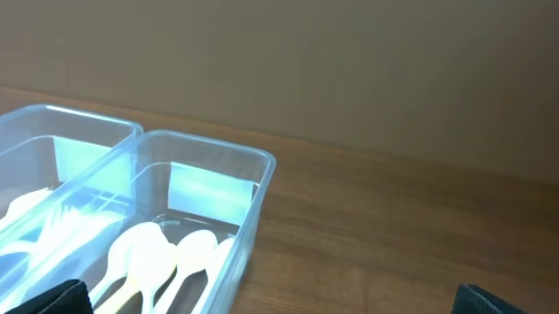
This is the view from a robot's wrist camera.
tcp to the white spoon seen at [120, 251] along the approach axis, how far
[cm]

The white spoon seen at [120, 251] is 21.3 cm ahead.

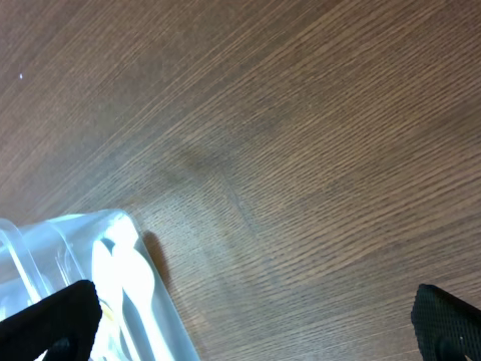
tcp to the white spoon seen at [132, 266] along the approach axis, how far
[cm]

The white spoon seen at [132, 266] is 13.9 cm ahead.

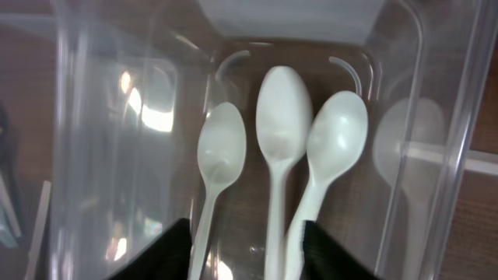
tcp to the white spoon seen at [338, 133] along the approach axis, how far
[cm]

The white spoon seen at [338, 133] is 7.4 cm ahead.

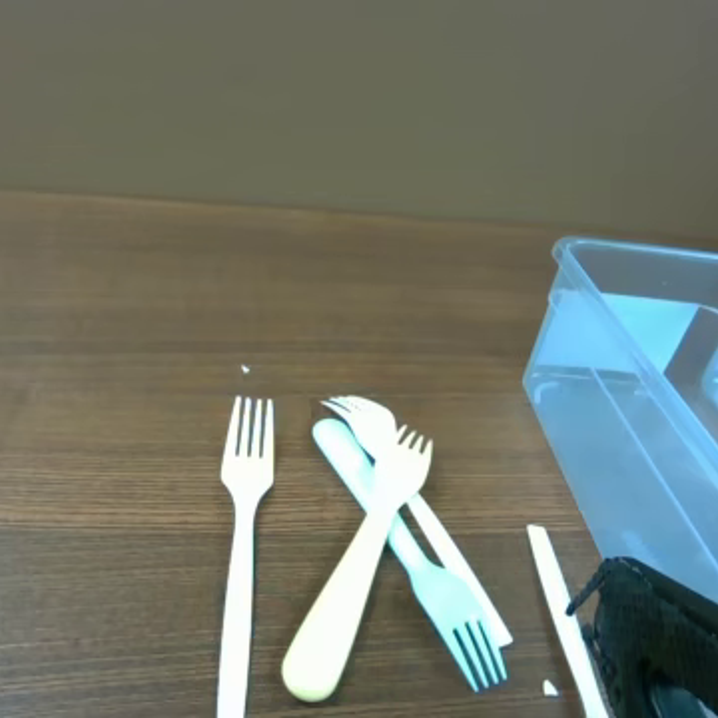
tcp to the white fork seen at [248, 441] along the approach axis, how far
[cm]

The white fork seen at [248, 441] is 22.7 cm ahead.

